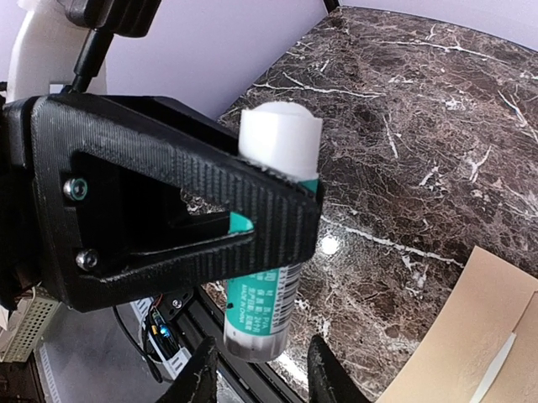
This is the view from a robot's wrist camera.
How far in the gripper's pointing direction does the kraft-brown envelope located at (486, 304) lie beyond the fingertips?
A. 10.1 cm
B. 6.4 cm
A
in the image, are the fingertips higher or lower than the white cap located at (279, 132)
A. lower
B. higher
A
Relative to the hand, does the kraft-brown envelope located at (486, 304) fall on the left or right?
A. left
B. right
B
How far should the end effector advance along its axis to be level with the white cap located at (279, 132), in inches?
0.2 in
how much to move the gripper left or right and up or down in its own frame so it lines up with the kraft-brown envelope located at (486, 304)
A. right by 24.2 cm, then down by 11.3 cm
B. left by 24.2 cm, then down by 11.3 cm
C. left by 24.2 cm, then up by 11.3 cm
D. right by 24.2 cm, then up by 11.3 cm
A
